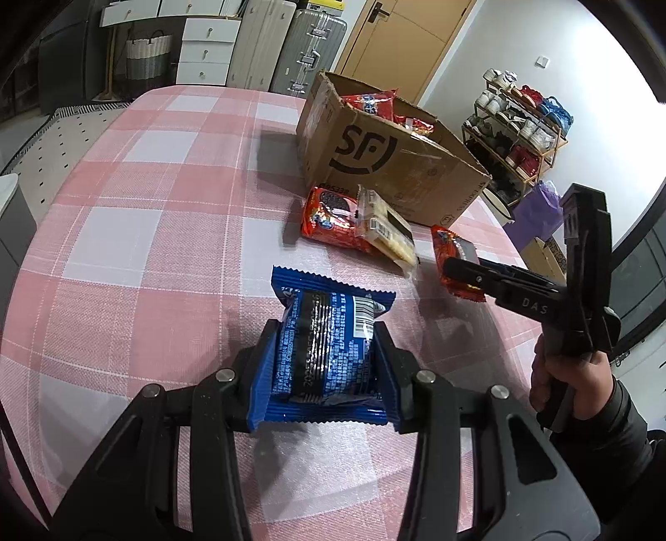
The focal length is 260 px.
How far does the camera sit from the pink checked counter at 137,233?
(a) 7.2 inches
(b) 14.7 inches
a

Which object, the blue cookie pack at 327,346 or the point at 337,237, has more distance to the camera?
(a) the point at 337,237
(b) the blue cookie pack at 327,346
a

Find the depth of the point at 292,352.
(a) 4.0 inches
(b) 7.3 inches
a

